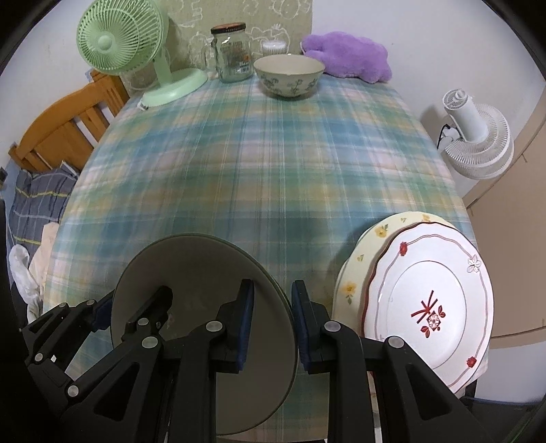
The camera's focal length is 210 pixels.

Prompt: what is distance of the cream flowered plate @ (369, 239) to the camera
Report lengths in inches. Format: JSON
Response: {"answer_in": 6.8}

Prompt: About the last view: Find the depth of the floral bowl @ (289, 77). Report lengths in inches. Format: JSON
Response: {"answer_in": 10.2}

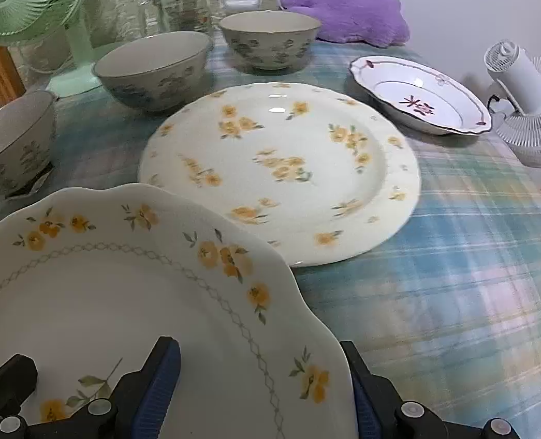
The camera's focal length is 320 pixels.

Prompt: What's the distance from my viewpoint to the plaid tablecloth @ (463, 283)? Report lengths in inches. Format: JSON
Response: {"answer_in": 7.7}

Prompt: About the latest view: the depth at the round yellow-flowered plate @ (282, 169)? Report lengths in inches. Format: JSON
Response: {"answer_in": 10.0}

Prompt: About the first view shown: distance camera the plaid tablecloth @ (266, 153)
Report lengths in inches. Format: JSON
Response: {"answer_in": 10.6}

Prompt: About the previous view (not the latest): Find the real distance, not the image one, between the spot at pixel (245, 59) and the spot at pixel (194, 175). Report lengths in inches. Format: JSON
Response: {"answer_in": 11.6}

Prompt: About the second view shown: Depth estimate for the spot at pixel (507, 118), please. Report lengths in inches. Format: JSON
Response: {"answer_in": 21.1}

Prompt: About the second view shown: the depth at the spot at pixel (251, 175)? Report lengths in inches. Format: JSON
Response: {"answer_in": 9.8}

